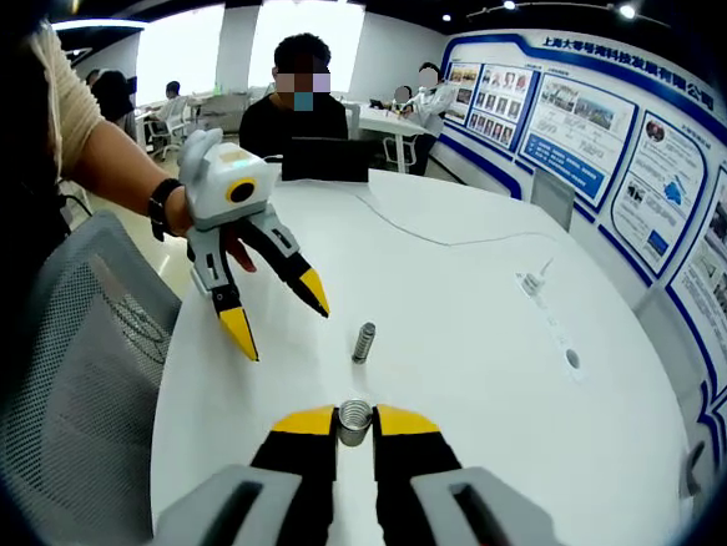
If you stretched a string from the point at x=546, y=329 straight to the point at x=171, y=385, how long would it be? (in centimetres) 55.3 centimetres.
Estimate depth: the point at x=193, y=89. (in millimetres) 2814 millimetres.
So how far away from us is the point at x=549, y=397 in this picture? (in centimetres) 27.2 centimetres.
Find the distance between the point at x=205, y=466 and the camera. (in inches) 6.0 inches.
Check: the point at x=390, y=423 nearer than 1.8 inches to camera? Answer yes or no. No.
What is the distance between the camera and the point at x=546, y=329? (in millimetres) 376 millimetres.
